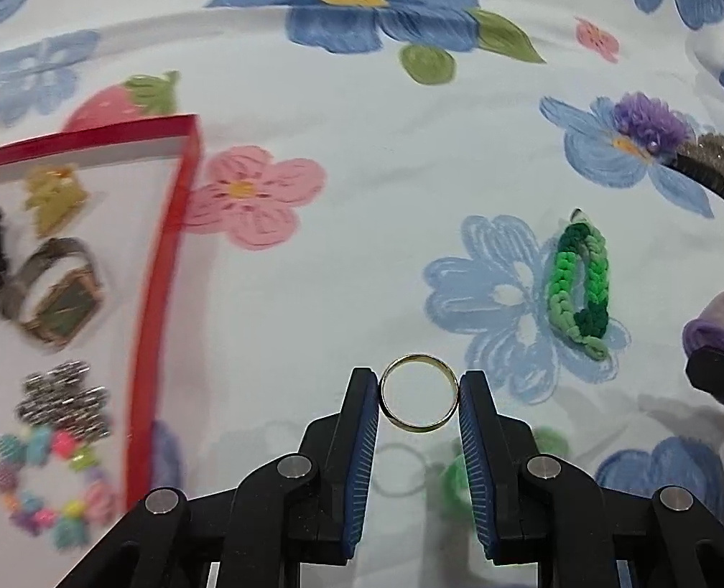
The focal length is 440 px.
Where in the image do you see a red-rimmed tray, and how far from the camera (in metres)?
(161,259), 0.186 metres

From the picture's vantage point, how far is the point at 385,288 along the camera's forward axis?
0.686 feet

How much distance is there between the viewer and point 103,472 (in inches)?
5.79

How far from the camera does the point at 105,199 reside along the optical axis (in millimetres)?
230

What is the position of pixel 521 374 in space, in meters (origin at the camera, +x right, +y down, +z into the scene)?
(0.072, 0.038, 0.191)

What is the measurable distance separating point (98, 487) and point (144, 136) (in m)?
0.20

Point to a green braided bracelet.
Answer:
(582, 284)

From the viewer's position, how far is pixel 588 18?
44.3 centimetres

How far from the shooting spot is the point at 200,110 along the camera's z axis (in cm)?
26.7

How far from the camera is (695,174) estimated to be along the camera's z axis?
0.30 m

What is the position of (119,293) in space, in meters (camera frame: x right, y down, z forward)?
(-0.120, 0.001, 0.196)

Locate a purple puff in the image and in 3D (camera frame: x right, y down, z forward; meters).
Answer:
(650, 126), at (0.253, -0.148, 0.312)

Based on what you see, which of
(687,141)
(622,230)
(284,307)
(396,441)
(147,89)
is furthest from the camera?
(687,141)

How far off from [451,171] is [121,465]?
9.21 inches

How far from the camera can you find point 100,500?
0.456 feet

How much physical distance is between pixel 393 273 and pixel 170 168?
151 mm

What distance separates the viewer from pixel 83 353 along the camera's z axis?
0.18 metres

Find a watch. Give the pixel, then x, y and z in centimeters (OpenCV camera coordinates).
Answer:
(57, 295), at (-13.8, 0.3, 16.6)

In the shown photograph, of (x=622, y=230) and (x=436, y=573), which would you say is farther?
(x=622, y=230)

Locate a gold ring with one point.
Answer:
[420, 422]

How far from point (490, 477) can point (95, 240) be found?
0.23m

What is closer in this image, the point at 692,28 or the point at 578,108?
the point at 578,108
